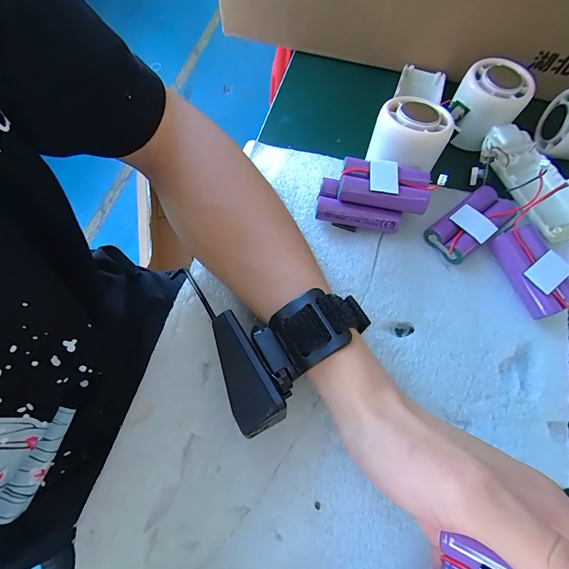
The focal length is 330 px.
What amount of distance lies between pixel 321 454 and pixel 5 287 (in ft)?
0.709

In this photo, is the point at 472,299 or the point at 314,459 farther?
the point at 472,299

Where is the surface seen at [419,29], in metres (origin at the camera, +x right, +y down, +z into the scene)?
(0.142, -0.268, 0.344)

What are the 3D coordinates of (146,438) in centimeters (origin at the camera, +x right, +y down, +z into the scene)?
(-8.6, 9.5, 20.3)

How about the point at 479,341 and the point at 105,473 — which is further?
the point at 479,341

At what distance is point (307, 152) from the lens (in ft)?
0.976

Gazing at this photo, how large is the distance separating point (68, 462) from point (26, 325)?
0.490 ft

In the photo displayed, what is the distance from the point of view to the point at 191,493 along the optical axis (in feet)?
0.631

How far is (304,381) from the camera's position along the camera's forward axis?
8.71 inches

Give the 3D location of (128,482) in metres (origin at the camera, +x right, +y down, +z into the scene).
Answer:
(-0.092, 0.117, 0.193)

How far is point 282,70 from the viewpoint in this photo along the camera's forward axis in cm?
125.7

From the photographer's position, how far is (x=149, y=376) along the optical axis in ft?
0.718

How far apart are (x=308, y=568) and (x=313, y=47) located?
446 millimetres

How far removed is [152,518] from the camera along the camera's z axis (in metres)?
0.186

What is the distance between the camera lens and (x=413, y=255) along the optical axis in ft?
0.850

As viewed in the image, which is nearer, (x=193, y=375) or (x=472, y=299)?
(x=193, y=375)

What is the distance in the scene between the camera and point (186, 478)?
7.69 inches

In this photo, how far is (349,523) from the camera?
0.629ft

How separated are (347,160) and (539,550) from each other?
234 mm

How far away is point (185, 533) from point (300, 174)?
26.8 cm

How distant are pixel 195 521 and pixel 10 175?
0.736 feet
